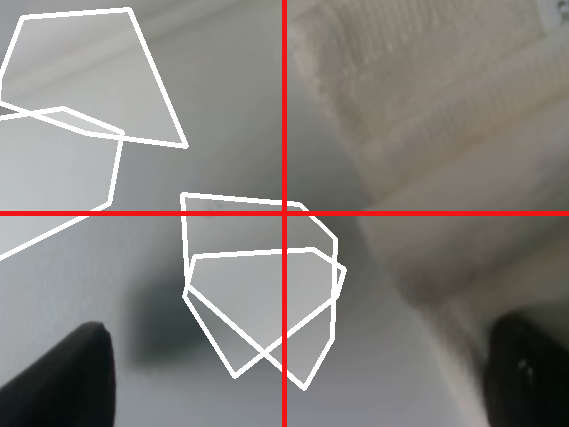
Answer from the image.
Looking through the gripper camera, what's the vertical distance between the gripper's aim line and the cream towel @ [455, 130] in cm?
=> Roughly 4.6 cm up.
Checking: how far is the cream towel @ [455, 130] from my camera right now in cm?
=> It's roughly 10.7 cm from the lens.
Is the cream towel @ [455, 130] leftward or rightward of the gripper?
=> It's right for the cream towel @ [455, 130].
